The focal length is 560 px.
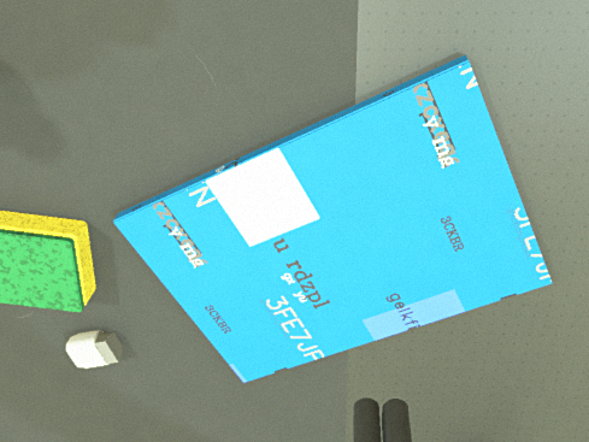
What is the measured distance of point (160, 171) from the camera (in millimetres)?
350

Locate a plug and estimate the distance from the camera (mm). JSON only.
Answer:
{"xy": [94, 348], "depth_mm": 416}

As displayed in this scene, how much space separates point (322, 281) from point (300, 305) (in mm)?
26

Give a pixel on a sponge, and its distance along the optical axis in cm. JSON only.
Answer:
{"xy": [16, 258], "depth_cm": 36.5}

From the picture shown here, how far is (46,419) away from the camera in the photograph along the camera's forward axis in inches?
19.39

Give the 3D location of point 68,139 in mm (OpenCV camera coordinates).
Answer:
(-134, -49, 345)

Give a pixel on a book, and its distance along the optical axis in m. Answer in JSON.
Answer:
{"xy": [346, 229], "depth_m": 0.346}

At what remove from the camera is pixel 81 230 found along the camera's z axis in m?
0.37

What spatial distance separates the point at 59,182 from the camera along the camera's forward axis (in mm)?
362

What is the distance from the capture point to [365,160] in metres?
0.32

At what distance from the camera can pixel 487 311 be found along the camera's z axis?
38.2cm

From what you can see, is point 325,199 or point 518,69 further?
point 325,199

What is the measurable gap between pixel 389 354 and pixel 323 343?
53mm

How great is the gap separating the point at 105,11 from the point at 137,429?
0.34 m

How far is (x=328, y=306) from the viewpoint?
380 mm

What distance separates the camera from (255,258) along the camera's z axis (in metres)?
0.36

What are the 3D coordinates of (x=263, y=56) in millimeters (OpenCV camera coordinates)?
(-17, -89, 305)

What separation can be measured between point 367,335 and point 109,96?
22.6 centimetres
